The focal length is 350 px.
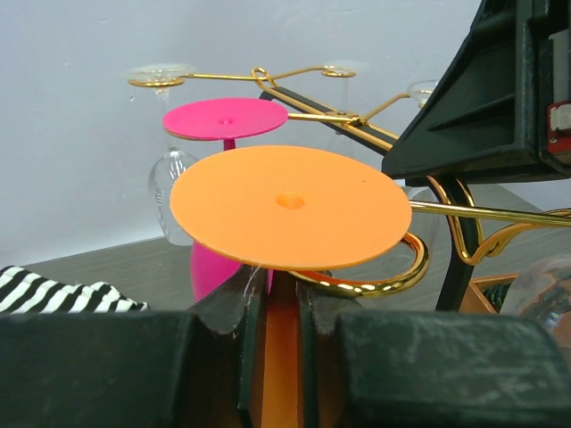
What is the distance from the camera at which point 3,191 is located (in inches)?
20.30

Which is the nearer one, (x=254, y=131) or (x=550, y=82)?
(x=550, y=82)

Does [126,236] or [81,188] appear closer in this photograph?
[81,188]

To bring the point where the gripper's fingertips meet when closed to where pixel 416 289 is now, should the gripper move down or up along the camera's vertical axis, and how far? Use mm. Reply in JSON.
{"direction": "down", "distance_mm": 86}

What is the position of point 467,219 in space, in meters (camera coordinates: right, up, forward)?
(0.097, -0.002, 0.186)

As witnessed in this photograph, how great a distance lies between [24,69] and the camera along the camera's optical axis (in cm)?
44.9

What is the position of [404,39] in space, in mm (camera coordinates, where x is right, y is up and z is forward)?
(202, 300, 589)

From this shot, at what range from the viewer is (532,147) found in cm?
13.3

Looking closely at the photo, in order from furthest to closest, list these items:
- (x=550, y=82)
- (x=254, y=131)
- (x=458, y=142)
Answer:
(x=254, y=131) > (x=458, y=142) > (x=550, y=82)

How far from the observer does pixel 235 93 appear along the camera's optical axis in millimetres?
549

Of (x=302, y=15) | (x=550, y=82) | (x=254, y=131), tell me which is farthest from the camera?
(x=302, y=15)

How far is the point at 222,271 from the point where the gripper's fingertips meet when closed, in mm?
93

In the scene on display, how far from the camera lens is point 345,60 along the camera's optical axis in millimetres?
577

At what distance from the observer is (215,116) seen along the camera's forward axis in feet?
0.704

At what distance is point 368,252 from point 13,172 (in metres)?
0.596

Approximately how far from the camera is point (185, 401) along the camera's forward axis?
3.8 centimetres

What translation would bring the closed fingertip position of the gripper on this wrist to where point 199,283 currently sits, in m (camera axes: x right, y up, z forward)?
(-0.059, -0.031, 0.100)

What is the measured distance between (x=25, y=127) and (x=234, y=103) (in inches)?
16.41

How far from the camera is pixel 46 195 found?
0.539m

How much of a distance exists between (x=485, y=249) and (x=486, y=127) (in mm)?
65

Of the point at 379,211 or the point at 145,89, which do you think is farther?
the point at 145,89

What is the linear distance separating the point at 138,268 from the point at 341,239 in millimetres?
508

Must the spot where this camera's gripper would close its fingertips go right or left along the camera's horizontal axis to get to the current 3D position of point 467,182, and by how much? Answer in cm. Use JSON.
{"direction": "right", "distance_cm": 10.1}

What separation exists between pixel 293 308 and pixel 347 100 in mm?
563

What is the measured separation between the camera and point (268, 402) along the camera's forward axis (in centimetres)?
11.7

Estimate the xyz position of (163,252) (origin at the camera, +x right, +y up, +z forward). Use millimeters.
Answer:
(-199, -60, 570)

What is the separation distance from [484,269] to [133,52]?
59.2 centimetres
